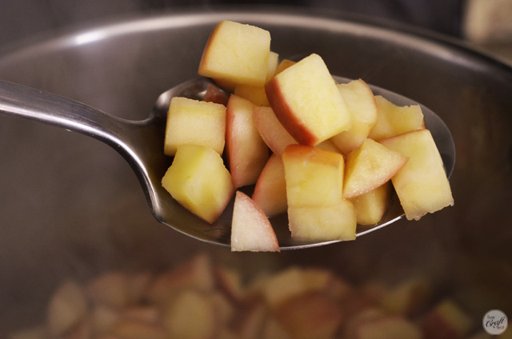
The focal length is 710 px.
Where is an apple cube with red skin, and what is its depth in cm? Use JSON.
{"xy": [317, 195], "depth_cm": 19.7}
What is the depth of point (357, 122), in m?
0.206
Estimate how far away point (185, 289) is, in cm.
28.0
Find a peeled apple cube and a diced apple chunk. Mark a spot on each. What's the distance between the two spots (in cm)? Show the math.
Peeled apple cube: pixel (420, 174), depth: about 20.5 cm
Diced apple chunk: pixel (243, 143), depth: about 21.3 cm
Difference in the image plane: about 5.2 cm
Depth difference = 21.3 - 20.5 = 0.8 cm
Distance = sqrt(difference in the image plane^2 + depth difference^2) = sqrt(5.2^2 + 0.8^2) = 5.3 cm
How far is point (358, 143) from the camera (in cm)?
20.8
